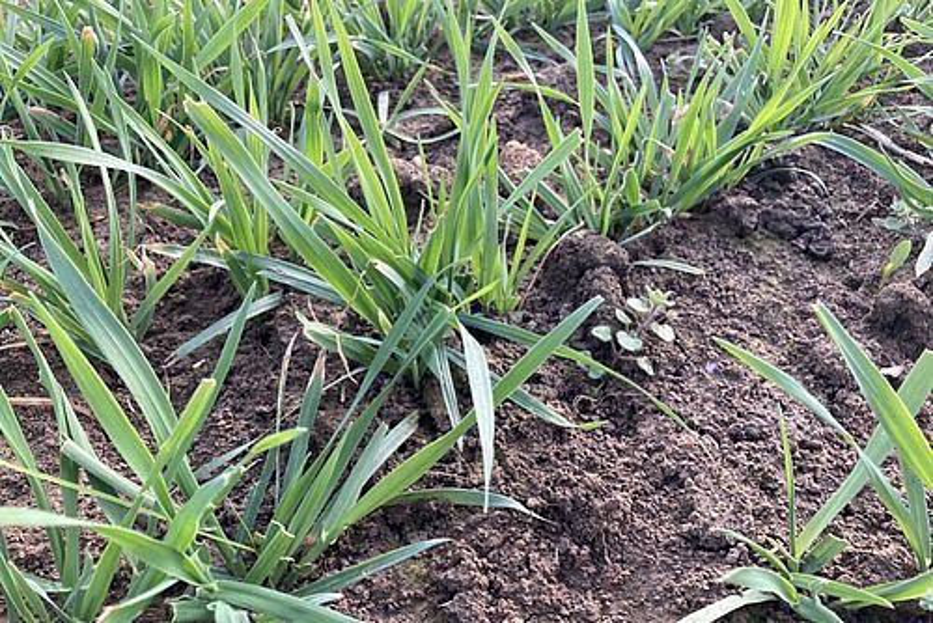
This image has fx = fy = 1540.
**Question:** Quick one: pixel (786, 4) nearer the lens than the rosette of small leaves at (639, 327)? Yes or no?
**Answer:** No.

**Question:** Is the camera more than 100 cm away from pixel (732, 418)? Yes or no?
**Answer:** No.

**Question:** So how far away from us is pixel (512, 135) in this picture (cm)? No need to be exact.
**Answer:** About 88 cm.

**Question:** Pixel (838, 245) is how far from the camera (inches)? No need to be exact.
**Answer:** About 32 in.

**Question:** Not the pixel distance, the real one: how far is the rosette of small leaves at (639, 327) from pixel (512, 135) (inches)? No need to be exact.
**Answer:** About 8 in.

